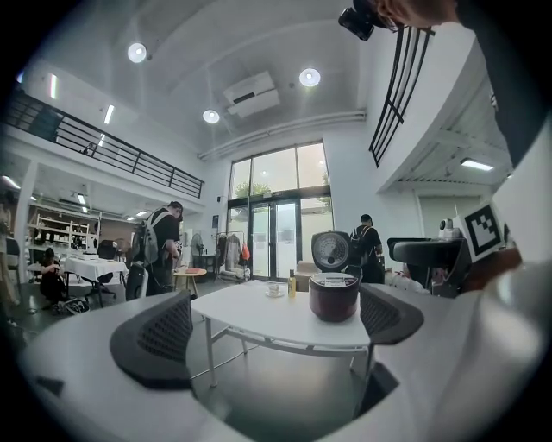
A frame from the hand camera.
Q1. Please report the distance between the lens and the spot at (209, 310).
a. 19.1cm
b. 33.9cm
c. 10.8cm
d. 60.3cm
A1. d. 60.3cm

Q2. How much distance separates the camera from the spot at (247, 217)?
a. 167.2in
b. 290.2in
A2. a. 167.2in

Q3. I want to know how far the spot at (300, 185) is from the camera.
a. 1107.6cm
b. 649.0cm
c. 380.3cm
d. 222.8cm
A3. c. 380.3cm

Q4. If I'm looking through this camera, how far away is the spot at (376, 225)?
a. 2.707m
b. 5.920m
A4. a. 2.707m

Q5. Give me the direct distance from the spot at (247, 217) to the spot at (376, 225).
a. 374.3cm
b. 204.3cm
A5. a. 374.3cm

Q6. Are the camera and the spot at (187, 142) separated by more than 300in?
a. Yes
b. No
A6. b. No

